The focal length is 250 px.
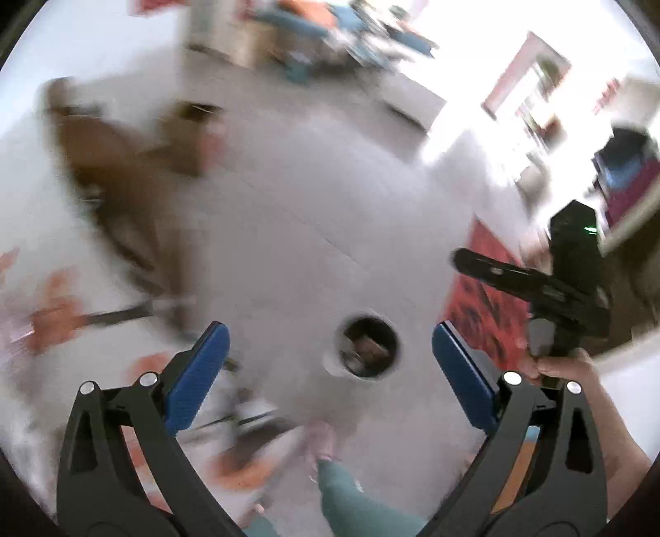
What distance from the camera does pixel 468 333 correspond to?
116.7 cm

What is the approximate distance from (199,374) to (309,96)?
2427 millimetres

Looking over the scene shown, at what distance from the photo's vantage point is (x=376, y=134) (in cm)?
190.2

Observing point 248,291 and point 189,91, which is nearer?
point 248,291

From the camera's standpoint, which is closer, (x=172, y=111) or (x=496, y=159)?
(x=172, y=111)

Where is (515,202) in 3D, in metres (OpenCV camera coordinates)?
(1.976, -0.607, 2.171)

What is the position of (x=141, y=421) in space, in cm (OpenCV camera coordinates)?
(-5.0, 4.3, 4.2)

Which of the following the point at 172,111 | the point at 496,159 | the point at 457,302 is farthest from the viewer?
the point at 496,159

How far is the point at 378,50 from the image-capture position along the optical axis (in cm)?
234.3

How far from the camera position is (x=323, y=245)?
124.0 cm

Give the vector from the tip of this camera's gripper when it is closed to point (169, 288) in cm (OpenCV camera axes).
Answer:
(-17.0, -0.4, 9.9)

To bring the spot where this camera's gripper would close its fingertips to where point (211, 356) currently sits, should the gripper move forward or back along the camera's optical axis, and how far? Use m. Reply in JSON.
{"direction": "back", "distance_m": 0.046}

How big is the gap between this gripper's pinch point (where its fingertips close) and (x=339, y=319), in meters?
0.975

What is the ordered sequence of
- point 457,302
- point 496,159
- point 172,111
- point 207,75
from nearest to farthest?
point 172,111, point 457,302, point 207,75, point 496,159

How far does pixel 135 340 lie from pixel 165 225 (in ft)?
0.421

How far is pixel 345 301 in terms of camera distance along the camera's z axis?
3.707ft

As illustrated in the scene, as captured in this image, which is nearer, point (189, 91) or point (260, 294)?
point (260, 294)

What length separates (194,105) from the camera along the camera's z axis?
1.004 m

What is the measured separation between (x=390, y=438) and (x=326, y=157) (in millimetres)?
1618

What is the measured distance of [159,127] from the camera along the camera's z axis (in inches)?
39.95

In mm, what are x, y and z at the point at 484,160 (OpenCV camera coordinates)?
(1755, -1126, 2388)

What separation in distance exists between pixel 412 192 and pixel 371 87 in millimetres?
1730

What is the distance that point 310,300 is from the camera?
3.551ft

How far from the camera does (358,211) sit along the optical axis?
141.7 cm

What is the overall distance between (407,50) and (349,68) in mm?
1367

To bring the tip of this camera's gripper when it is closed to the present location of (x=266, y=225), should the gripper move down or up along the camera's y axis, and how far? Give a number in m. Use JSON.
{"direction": "up", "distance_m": 0.196}

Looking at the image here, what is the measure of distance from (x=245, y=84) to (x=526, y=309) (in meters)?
2.943
